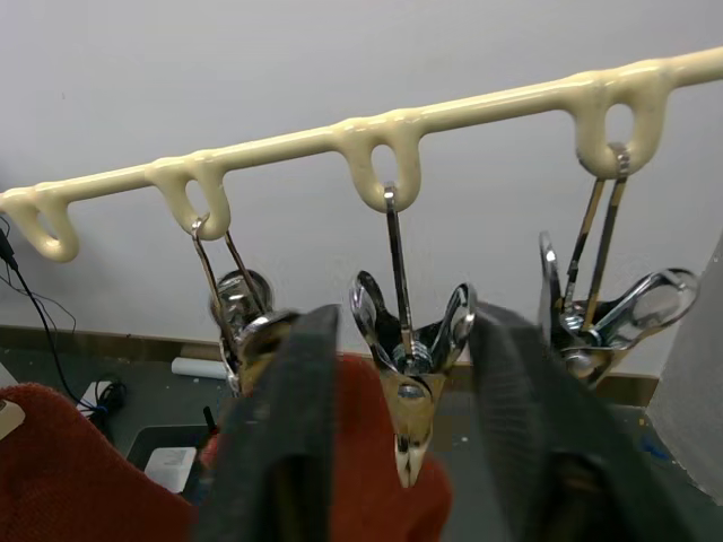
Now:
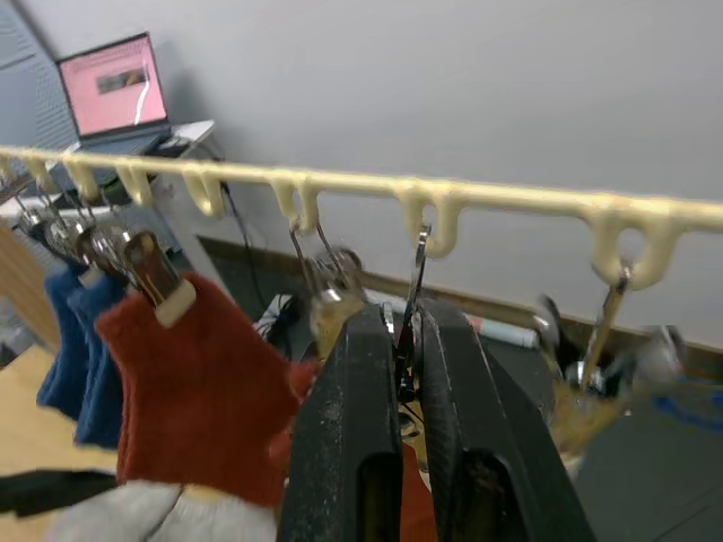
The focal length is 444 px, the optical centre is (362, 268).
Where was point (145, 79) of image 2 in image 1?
out of view
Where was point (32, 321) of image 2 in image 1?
out of view
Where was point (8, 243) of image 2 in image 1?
out of view
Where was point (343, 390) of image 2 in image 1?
on the gripper
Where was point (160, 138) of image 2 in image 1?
out of view
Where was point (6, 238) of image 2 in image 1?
out of view
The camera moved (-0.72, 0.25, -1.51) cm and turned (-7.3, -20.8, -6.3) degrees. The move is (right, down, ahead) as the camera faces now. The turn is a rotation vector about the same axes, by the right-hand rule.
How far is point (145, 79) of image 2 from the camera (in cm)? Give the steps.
Same point in image 1: out of view, so can't triangulate
Depth by eye: about 104.6 cm
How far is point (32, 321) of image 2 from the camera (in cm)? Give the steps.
Same point in image 1: out of view, so can't triangulate
Depth by eye: about 43.0 cm
